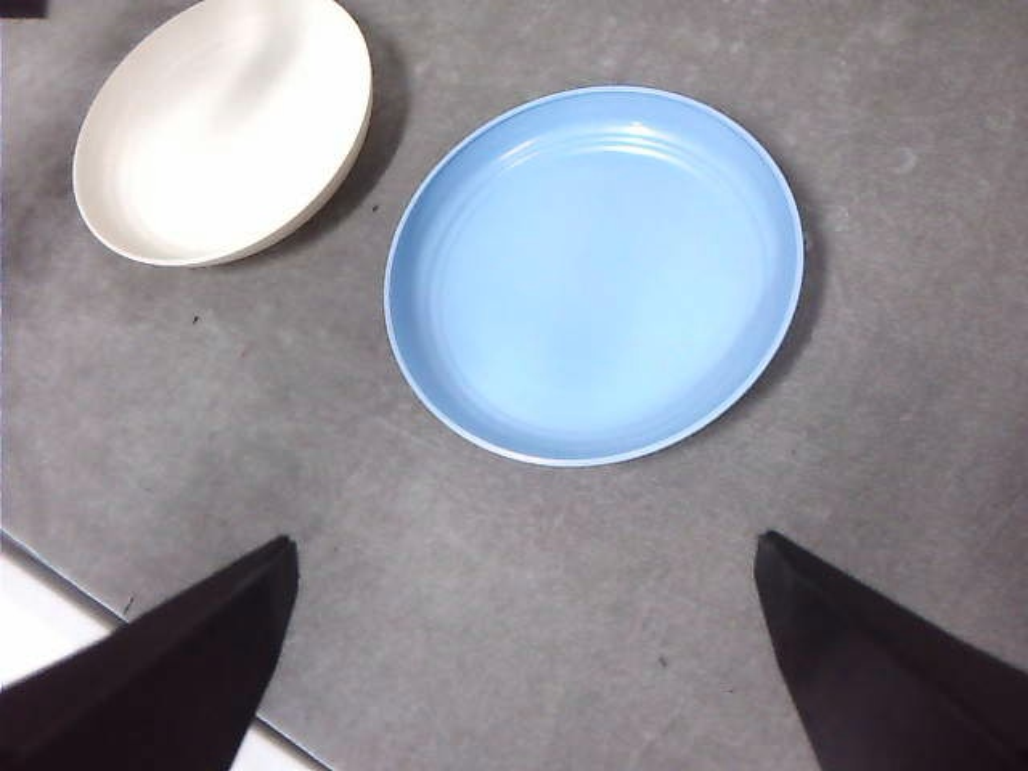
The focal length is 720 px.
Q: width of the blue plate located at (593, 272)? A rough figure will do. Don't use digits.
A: twenty centimetres
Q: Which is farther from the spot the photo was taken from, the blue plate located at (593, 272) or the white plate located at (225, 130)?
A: the white plate
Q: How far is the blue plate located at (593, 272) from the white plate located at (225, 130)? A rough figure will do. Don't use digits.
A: twenty-six centimetres
